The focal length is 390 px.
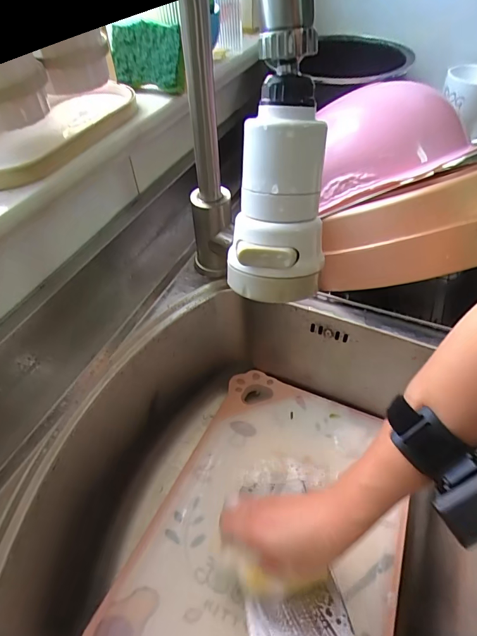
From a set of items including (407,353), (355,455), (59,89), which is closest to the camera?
(59,89)

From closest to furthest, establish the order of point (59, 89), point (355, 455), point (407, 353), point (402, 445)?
1. point (402, 445)
2. point (59, 89)
3. point (407, 353)
4. point (355, 455)

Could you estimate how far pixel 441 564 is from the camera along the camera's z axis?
38.0 cm

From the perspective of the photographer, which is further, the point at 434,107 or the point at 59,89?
the point at 434,107

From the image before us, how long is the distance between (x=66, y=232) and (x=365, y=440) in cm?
42.9

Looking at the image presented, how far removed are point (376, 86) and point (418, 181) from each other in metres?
0.136

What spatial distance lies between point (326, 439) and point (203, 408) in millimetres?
176

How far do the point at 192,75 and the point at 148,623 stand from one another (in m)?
0.482

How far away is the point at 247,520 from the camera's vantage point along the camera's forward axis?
1.082 ft

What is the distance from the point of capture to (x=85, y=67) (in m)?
0.363

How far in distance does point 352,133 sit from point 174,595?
522mm

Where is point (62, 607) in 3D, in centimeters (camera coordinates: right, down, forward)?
(-17.5, 28.7, 38.4)

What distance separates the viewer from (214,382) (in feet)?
1.815

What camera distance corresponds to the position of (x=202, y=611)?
0.357 metres

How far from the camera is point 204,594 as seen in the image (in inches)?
14.41

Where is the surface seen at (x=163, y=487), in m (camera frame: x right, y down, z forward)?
(-0.098, 0.220, 0.504)

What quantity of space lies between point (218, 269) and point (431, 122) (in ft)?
1.036

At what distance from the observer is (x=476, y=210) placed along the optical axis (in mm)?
379

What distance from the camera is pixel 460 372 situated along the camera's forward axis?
266 mm

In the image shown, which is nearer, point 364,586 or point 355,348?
point 364,586

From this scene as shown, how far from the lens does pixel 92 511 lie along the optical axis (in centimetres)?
43.7

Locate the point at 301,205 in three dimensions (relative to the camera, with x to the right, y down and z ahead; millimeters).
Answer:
(31, -55, 189)

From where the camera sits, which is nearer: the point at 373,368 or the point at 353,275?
the point at 353,275
